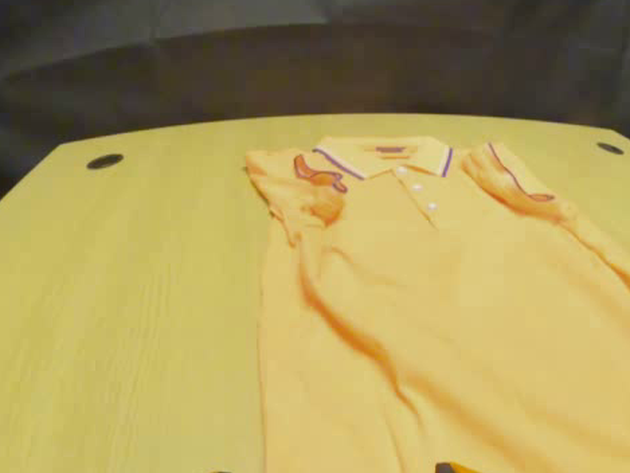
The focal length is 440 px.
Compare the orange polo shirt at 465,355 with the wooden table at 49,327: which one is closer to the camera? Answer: The orange polo shirt, by the look of it.
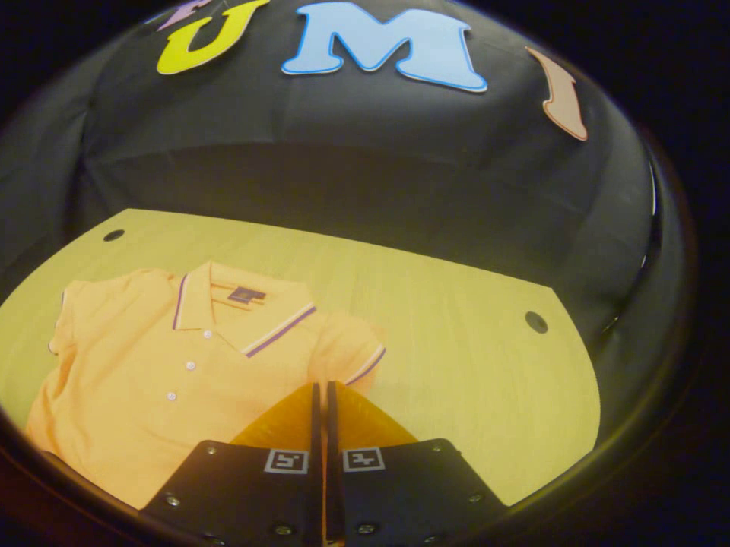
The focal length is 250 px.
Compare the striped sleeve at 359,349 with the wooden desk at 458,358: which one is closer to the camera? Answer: The striped sleeve, by the look of it.
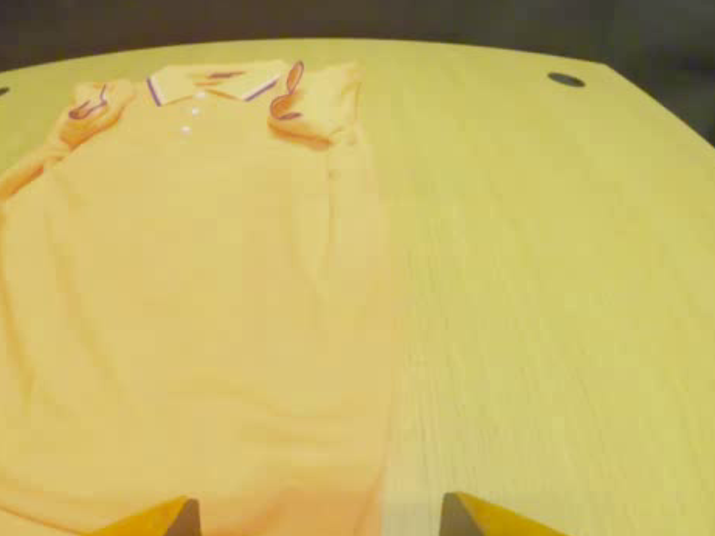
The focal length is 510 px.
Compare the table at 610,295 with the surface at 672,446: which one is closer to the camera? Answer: The surface at 672,446, by the look of it.
